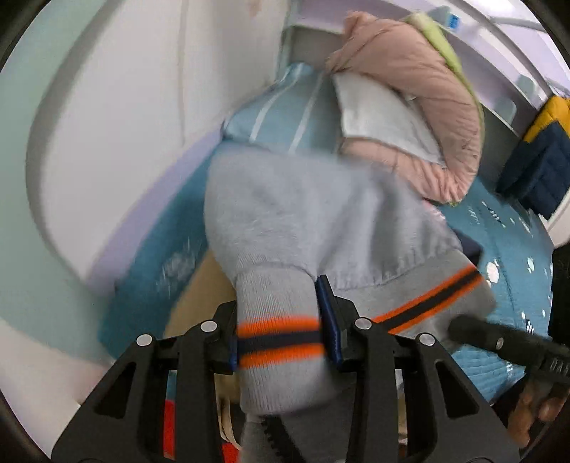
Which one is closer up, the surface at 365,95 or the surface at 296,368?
surface at 296,368

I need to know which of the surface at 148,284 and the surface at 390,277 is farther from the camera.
surface at 148,284

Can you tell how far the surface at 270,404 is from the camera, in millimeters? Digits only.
53

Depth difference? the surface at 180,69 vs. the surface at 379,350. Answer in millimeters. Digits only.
197

